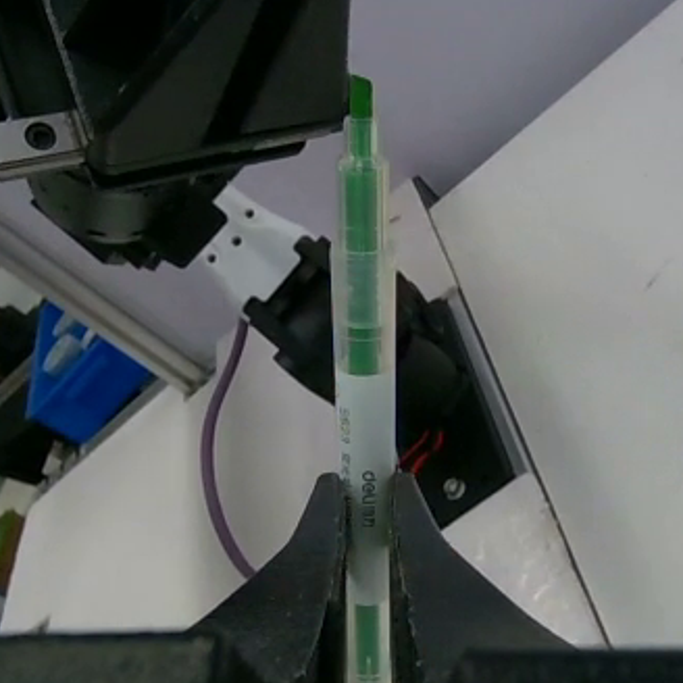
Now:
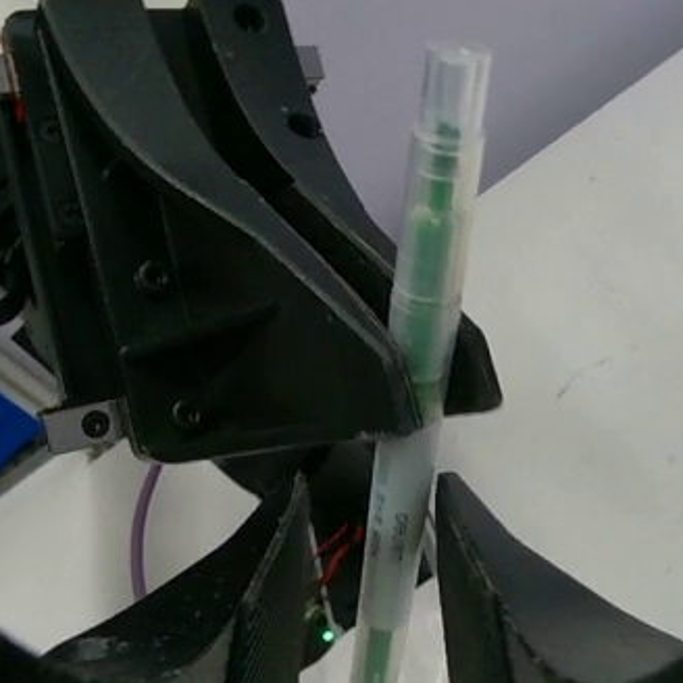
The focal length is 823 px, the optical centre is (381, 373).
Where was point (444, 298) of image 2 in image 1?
moved
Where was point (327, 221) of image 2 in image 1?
moved
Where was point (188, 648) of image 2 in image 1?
on the gripper
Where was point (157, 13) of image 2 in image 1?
out of view
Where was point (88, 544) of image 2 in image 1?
[185, 475]
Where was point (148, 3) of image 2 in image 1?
out of view
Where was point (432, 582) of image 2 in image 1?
[515, 483]
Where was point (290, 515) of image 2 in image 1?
on the gripper
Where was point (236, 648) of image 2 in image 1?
on the gripper
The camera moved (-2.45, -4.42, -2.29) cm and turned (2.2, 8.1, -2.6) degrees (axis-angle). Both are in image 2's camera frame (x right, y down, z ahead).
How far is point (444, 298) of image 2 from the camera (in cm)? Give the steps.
Same point in image 1: it moved, so can't triangulate
Depth ≈ 11.3 cm
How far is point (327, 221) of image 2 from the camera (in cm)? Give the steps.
Same point in image 1: it moved, so can't triangulate
Depth ≈ 15.0 cm
